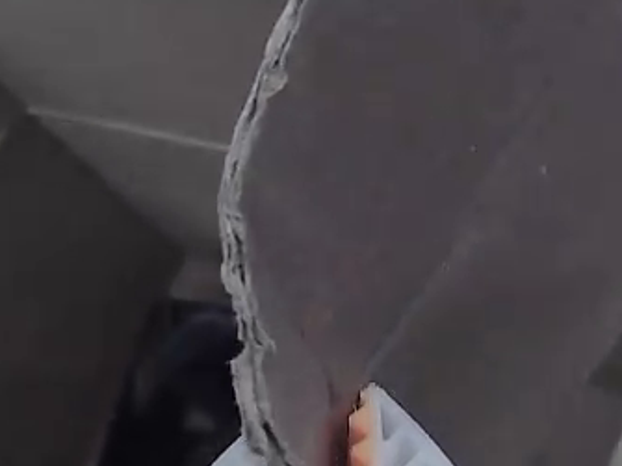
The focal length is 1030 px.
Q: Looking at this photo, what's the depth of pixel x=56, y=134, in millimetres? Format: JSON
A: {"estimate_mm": 262}
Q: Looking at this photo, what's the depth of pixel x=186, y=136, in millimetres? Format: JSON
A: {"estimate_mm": 227}
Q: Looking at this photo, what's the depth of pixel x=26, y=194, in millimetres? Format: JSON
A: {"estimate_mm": 259}
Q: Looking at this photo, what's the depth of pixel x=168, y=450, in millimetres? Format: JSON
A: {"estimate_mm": 271}
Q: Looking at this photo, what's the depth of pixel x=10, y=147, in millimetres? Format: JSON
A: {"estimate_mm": 251}
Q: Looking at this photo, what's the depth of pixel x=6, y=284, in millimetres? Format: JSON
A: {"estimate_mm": 257}
